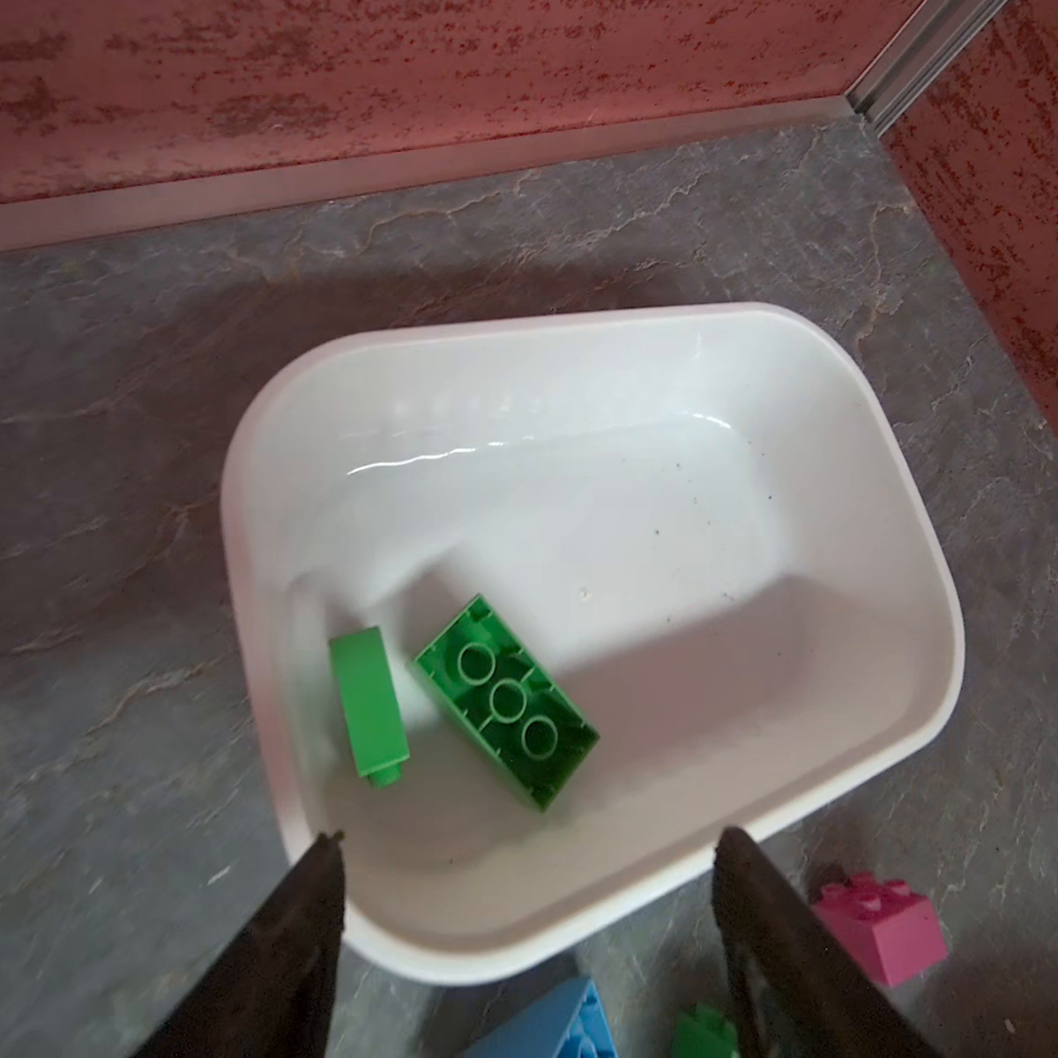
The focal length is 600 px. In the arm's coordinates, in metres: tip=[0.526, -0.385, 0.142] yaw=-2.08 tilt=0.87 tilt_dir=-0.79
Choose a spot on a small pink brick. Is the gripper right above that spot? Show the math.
Small pink brick: at (881, 920)
Spot straight below the gripper: (413, 814)
Offset right in the picture ≈ 0.170 m
Offset up in the picture ≈ -0.037 m
Picture right, in the arm's axes = (cos(yaw), sin(yaw)) = (cos(-2.08), sin(-2.08)) = (-0.487, -0.873)
Picture up, in the arm's axes = (-sin(yaw), cos(yaw)) = (0.873, -0.487)
Move = offset right × picture right + offset up × picture up = 0.170 × (-0.487, -0.873) + (-0.037) × (0.873, -0.487) = (-0.115, -0.130) m
Target = tip + move = (0.526, -0.385) + (-0.115, -0.130) = (0.411, -0.515) m
Length of the move = √((-0.115)² + (-0.130)²) = 0.174 m
Lined up (within 0.02 m)? 0.174 ≥ 0.02, so no
